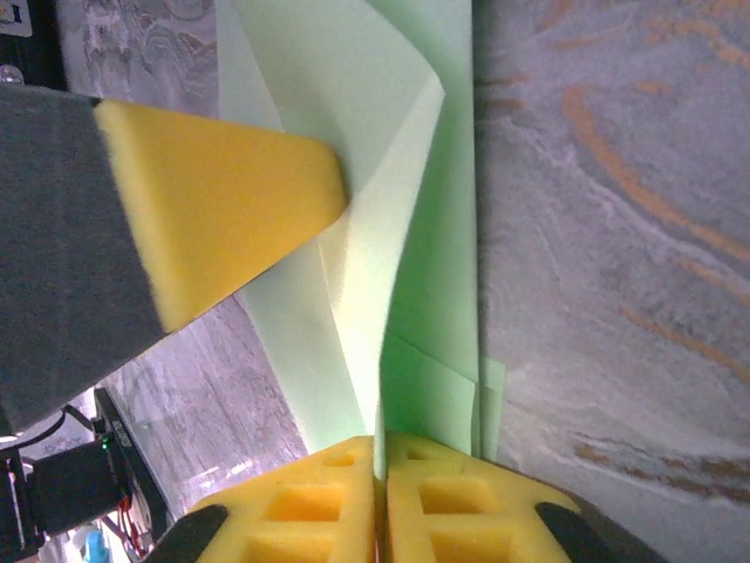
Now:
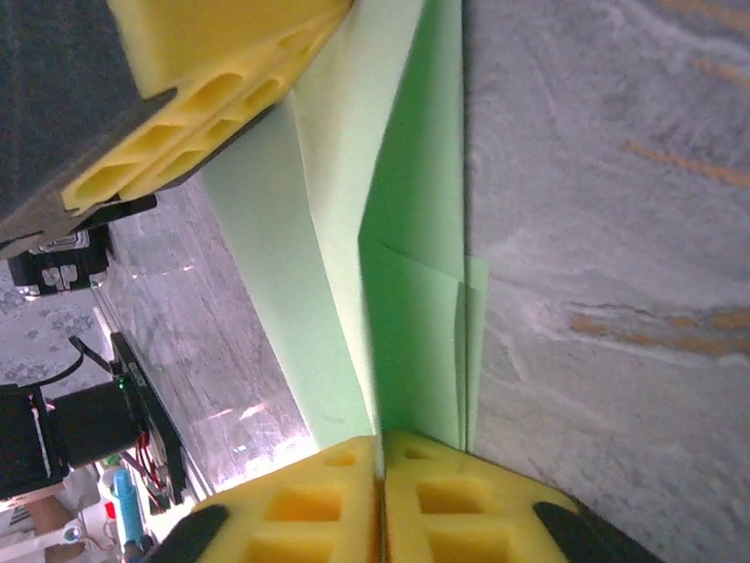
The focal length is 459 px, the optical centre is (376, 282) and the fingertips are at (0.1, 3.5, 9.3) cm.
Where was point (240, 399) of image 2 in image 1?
[230, 458]
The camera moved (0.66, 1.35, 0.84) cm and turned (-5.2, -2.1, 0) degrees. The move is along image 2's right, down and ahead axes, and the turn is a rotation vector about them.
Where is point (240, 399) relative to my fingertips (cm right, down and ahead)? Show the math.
Match in image 1: (230, 458)
Lens distortion: too large to triangulate
Estimated depth ≈ 18.5 cm
Right of the camera = (x − centre x) × depth / focal length = (240 − 376) × 18.5 / 459 = -5.5 cm
Down from the camera = (y − centre y) × depth / focal length = (399 − 282) × 18.5 / 459 = 4.7 cm
Offset = (right, down, depth) − fingertips = (-5.5, 4.7, 18.5) − (0.1, 3.5, 9.3) = (-5.6, 1.2, 9.2) cm
Between the fingers? no
